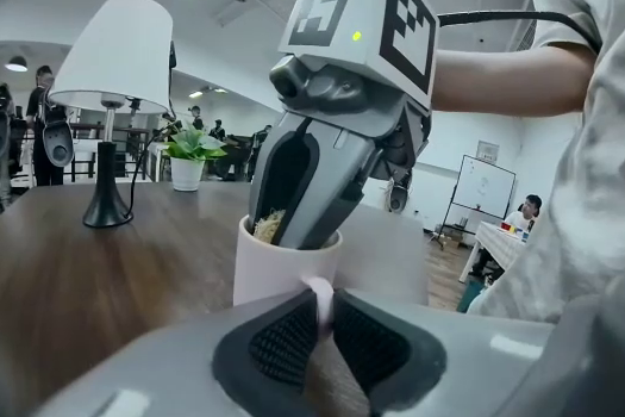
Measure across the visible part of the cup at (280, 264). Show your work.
True size ~ 6.9 cm
Edge pixels: (236, 260), (336, 270)
Apparent size = sqrt((336 - 236)**2 + (270 - 260)**2) = 100 px
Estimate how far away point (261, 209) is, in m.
0.133
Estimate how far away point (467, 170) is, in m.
2.876
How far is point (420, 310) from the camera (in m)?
0.064
